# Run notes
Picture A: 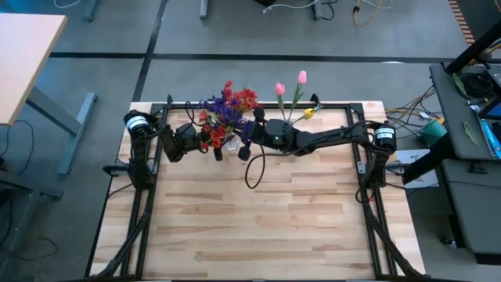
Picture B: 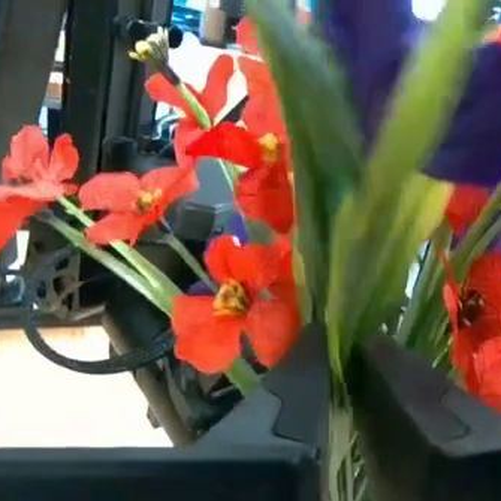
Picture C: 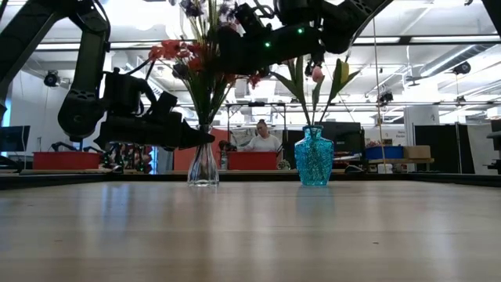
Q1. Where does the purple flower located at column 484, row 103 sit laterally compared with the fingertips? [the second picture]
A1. Right by 2.0 cm

